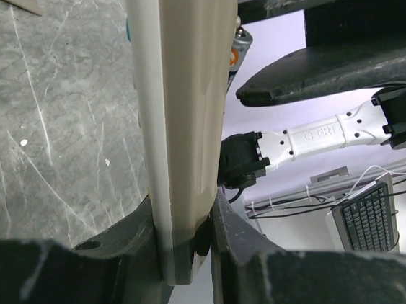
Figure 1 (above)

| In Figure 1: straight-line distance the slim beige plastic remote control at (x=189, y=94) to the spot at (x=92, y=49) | 39.0 centimetres. |
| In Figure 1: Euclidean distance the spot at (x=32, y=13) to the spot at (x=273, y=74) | 33.3 centimetres. |
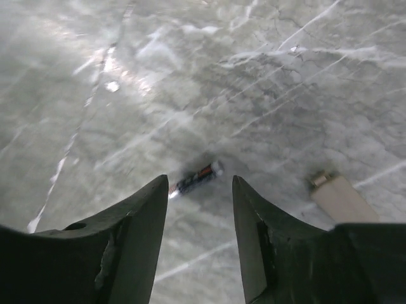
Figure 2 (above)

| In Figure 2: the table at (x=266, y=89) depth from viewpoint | 14.2 centimetres. |
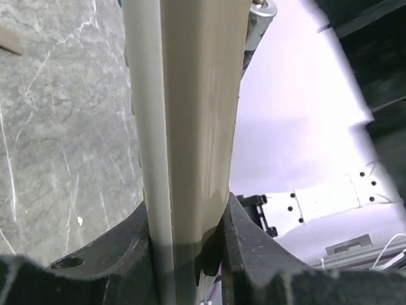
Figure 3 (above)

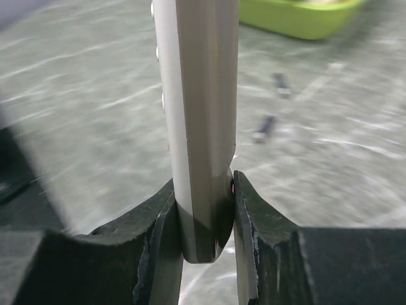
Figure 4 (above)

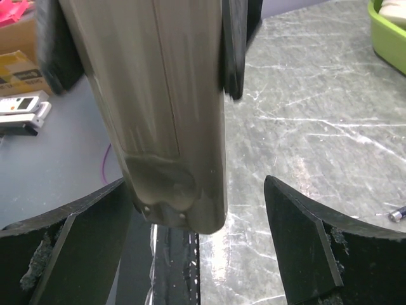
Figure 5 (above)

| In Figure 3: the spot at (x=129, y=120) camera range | 56.2 centimetres. |
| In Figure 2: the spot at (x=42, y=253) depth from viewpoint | 4.4 centimetres. |
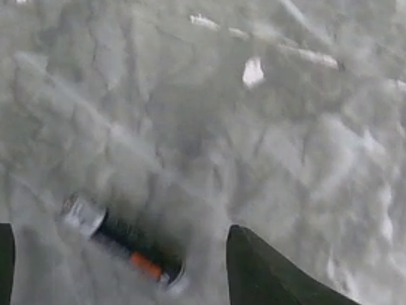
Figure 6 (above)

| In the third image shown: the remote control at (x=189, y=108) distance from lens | 6.3 centimetres. |
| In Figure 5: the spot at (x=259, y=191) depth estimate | 37.1 centimetres. |
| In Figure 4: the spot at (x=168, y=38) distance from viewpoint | 7.3 centimetres. |
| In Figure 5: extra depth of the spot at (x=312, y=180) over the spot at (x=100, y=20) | 29.4 centimetres. |
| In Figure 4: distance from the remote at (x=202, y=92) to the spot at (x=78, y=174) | 36.4 centimetres. |
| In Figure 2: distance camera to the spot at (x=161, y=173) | 17.0 centimetres. |
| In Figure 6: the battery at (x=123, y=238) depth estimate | 16.8 centimetres. |
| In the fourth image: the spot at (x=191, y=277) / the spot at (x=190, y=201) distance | 24.9 centimetres. |
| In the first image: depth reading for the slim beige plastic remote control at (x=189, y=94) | 6.2 centimetres. |
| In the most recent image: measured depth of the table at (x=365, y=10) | 15.3 centimetres. |
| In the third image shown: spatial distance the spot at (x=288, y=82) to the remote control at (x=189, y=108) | 71.9 centimetres. |
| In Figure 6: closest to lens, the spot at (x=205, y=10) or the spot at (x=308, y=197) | The spot at (x=205, y=10). |
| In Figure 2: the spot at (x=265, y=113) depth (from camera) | 14.8 centimetres. |
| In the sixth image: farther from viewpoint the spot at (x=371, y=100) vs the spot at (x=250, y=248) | The spot at (x=371, y=100). |
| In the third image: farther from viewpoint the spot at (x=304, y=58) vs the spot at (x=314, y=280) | The spot at (x=304, y=58). |
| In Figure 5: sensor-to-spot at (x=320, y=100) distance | 43.1 centimetres. |
